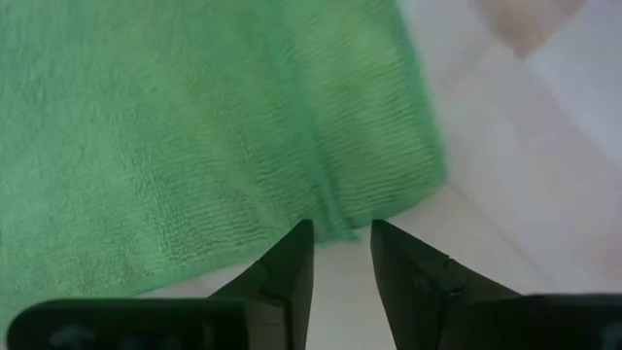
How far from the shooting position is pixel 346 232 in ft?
0.388

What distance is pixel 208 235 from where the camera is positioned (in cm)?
11.9

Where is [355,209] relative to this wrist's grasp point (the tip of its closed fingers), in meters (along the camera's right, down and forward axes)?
(0.005, -0.007, 0.005)

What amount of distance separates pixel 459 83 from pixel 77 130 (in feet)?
0.442

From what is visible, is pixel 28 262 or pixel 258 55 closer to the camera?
pixel 258 55

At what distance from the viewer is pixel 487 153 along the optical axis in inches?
4.39

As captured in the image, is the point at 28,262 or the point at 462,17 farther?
the point at 28,262

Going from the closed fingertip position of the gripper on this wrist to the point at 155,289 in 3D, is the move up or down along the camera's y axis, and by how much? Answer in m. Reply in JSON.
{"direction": "down", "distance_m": 0.026}

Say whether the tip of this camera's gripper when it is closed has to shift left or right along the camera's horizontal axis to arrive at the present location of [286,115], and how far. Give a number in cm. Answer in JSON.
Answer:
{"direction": "left", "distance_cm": 1.9}

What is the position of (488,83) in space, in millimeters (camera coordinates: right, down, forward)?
(59, -31, 106)

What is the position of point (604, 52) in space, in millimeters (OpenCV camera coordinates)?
(96, -40, 103)

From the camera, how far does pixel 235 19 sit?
10.3 centimetres

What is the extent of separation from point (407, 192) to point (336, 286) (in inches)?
1.83

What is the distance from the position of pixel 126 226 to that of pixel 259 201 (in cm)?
5.2

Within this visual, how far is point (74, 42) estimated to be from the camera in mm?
106

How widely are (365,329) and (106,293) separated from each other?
0.106 metres

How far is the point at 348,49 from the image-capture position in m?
0.104

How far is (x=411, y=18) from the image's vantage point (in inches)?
4.01

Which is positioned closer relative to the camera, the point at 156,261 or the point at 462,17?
the point at 462,17

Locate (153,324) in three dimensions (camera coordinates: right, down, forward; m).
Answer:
(-0.018, 0.017, 0.036)

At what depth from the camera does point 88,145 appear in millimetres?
114

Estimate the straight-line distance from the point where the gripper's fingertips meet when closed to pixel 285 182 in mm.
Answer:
26

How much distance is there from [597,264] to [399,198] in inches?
3.26

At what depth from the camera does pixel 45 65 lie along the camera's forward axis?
10.8 centimetres

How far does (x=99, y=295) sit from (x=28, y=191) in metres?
0.048
